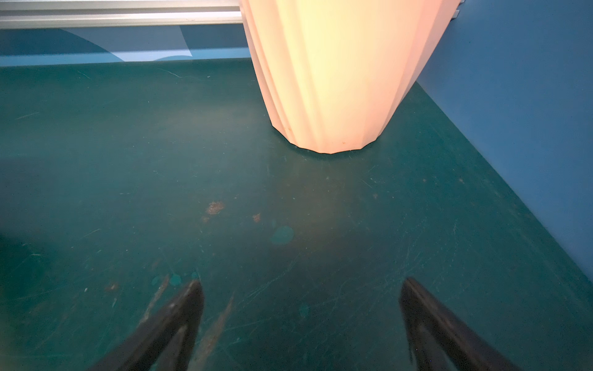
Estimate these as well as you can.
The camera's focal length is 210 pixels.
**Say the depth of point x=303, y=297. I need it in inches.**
~6.0 inches

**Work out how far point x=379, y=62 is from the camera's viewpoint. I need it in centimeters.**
~14.2 centimeters

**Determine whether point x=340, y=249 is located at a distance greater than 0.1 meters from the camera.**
yep

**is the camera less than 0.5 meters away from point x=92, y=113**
yep

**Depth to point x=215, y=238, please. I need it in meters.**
~0.179 meters

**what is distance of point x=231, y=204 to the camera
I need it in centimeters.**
~19.9 centimeters

